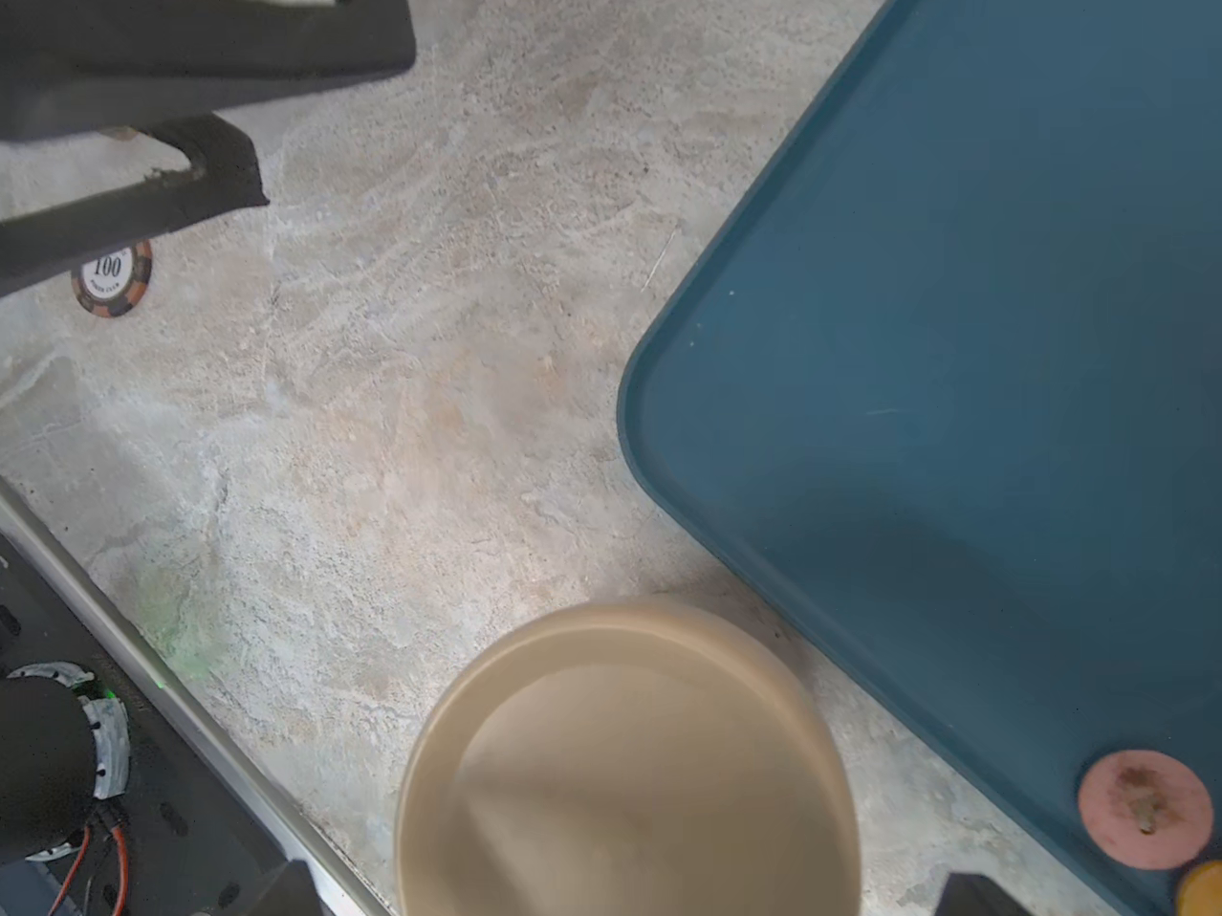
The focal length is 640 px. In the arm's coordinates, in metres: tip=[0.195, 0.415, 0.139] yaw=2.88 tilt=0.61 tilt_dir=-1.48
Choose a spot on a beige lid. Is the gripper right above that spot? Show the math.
Beige lid: pixel (629, 875)
Where the gripper would land: (646, 865)
Gap right in the image: about -0.003 m
Gap up in the image: about -0.002 m
Image right, in the arm's axes = (cos(yaw), sin(yaw)) = (cos(2.88), sin(2.88)) = (-0.966, 0.259)
Image up, in the arm's axes = (-sin(yaw), cos(yaw)) = (-0.259, -0.966)
Move = gap right * image right + gap up * image up = -0.003 * (-0.966, 0.259) + (-0.002) * (-0.259, -0.966) = (0.003, 0.001) m
New position = tip + move = (0.195, 0.415) + (0.003, 0.001) = (0.198, 0.416) m
Distance to move = sqrt(0.003^2 + 0.001^2) = 0.003 m
Lined up (within 0.02 m)? 0.003 < 0.02, so yes
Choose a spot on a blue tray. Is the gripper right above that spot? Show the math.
Blue tray: pixel (1145, 238)
Where the gripper would land: (646, 865)
Gap right in the image: about 0.128 m
Gap up in the image: about 0.143 m
Image right, in the arm's axes = (cos(yaw), sin(yaw)) = (cos(2.88), sin(2.88)) = (-0.966, 0.259)
Image up, in the arm's axes = (-sin(yaw), cos(yaw)) = (-0.259, -0.966)
Move = gap right * image right + gap up * image up = 0.128 * (-0.966, 0.259) + 0.143 * (-0.259, -0.966) = (-0.161, -0.105) m
New position = tip + move = (0.195, 0.415) + (-0.161, -0.105) = (0.034, 0.310) m
Distance to move = sqrt((-0.161)^2 + (-0.105)^2) = 0.192 m
Lined up (within 0.02 m)? 0.192 >= 0.02, so no
